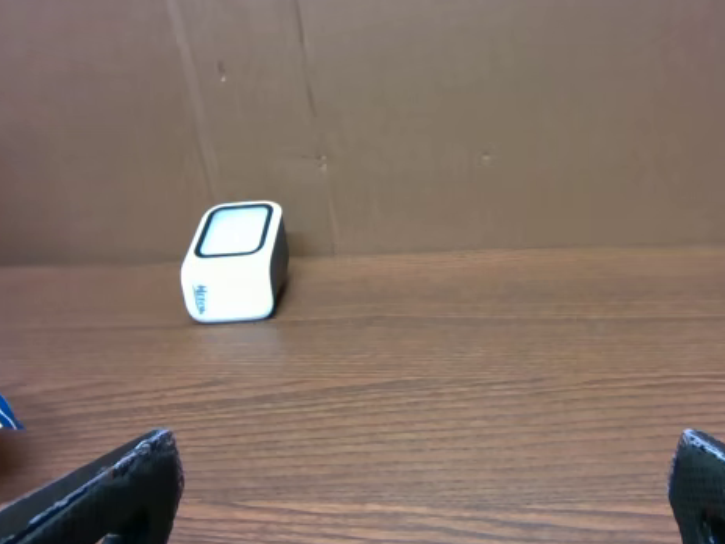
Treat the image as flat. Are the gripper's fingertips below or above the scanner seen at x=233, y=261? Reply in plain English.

In the image, the gripper's fingertips are below the scanner seen at x=233, y=261.

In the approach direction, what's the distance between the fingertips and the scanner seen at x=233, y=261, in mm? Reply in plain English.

The along-axis distance from the fingertips to the scanner seen at x=233, y=261 works out to 386 mm.

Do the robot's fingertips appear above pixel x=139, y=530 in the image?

Yes.

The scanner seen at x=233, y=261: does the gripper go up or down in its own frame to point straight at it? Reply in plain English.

For pointing at the scanner seen at x=233, y=261, the required vertical shift in the gripper frame is down.

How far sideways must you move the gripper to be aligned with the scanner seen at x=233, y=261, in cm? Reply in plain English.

Laterally, the scanner seen at x=233, y=261 lies away from the gripper tips by 18.9 cm to the left.

